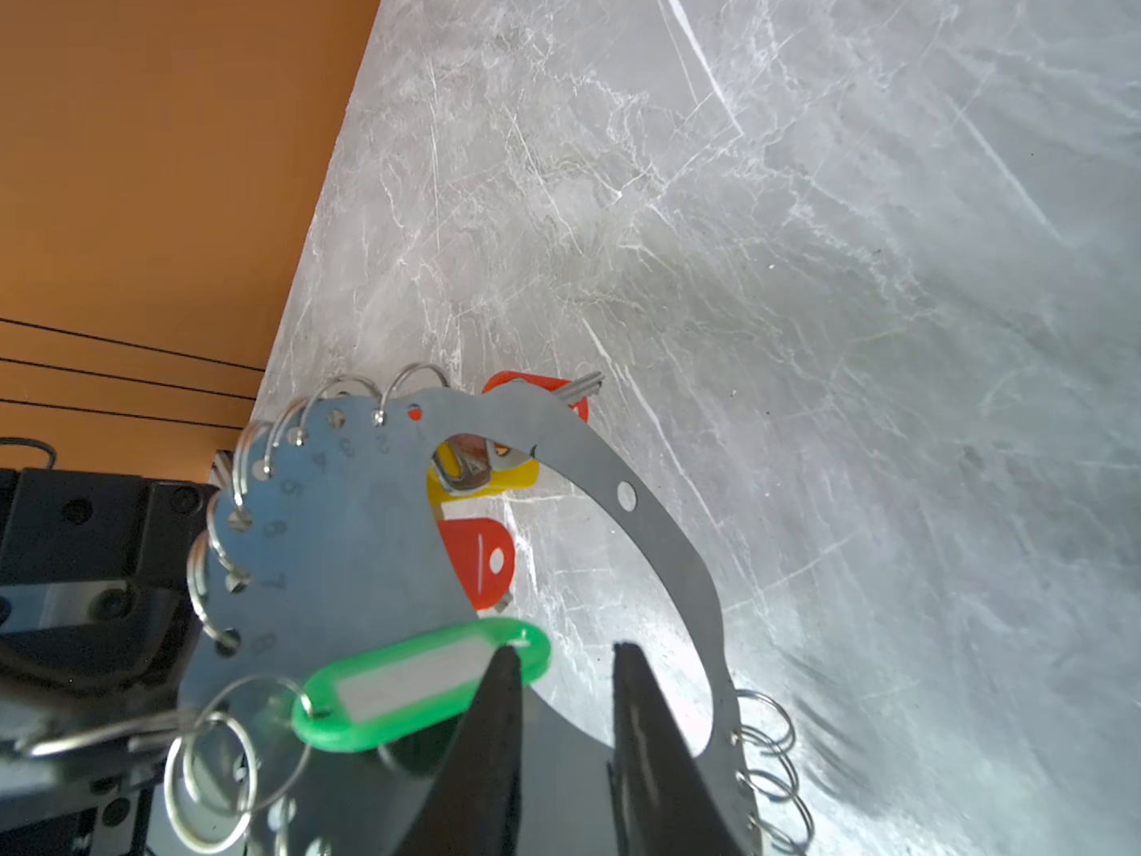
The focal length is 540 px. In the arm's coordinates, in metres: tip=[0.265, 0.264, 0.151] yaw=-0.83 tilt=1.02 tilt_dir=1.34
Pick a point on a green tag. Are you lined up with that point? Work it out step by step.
Green tag: pixel (413, 684)
Where the gripper would land if lowered straight down: (821, 604)
Offset right in the image ≈ -0.024 m
Offset up in the image ≈ -0.004 m
Image right, in the arm's axes = (cos(yaw), sin(yaw)) = (cos(-0.83), sin(-0.83)) = (0.675, -0.738)
Image up, in the arm's axes = (-sin(yaw), cos(yaw)) = (0.738, 0.675)
Move = offset right × image right + offset up × image up = -0.024 × (0.675, -0.738) + (-0.004) × (0.738, 0.675) = (-0.019, 0.015) m
New position = tip + move = (0.265, 0.264) + (-0.019, 0.015) = (0.246, 0.279) m
Distance to move = √((-0.019)² + 0.015²) = 0.024 m
Lined up (within 0.02 m)? 0.024 ≥ 0.02, so no
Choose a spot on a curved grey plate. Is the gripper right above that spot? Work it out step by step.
Curved grey plate: pixel (347, 539)
Where the gripper would land if lowered straight down: (821, 604)
Offset right in the image ≈ -0.040 m
Offset up in the image ≈ 0.020 m
Image right, in the arm's axes = (cos(yaw), sin(yaw)) = (cos(-0.83), sin(-0.83)) = (0.675, -0.738)
Image up, in the arm's axes = (-sin(yaw), cos(yaw)) = (0.738, 0.675)
Move = offset right × image right + offset up × image up = -0.040 × (0.675, -0.738) + 0.020 × (0.738, 0.675) = (-0.012, 0.043) m
New position = tip + move = (0.265, 0.264) + (-0.012, 0.043) = (0.253, 0.307) m
Distance to move = √((-0.012)² + 0.043²) = 0.045 m
Lined up (within 0.02 m)? 0.045 ≥ 0.02, so no
